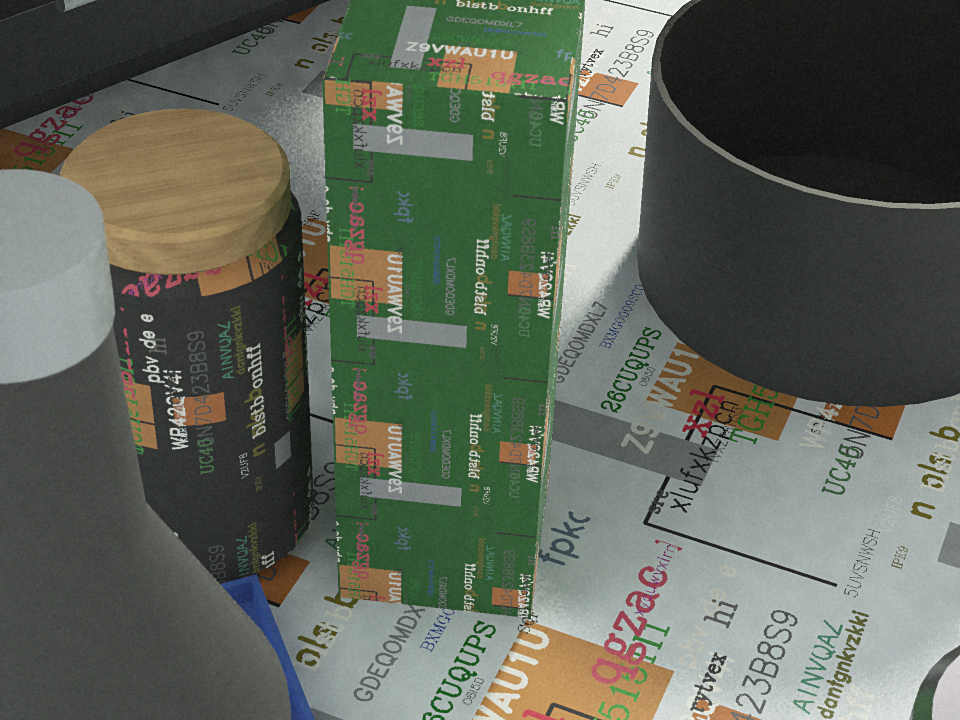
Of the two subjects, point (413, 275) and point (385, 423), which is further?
point (385, 423)

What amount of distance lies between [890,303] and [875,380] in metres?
0.038

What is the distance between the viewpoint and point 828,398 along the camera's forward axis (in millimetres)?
691

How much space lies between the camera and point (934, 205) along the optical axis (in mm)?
629

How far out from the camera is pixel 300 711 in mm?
565

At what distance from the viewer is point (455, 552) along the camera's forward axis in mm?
590

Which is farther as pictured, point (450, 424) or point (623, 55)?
point (623, 55)

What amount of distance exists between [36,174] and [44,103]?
56.9 centimetres

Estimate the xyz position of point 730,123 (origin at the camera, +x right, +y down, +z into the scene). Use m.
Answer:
(0.109, -0.102, 0.788)

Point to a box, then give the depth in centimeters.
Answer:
(447,291), 51.9 centimeters

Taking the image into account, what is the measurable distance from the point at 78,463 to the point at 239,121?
0.293m

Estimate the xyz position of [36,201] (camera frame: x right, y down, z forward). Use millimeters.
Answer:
(-66, -24, 271)

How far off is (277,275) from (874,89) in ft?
1.144

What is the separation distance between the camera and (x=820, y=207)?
0.635 meters

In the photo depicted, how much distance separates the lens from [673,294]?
0.711 meters

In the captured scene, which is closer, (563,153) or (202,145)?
(563,153)

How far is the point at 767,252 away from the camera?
2.159 ft

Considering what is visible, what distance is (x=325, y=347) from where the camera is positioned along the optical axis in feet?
2.324
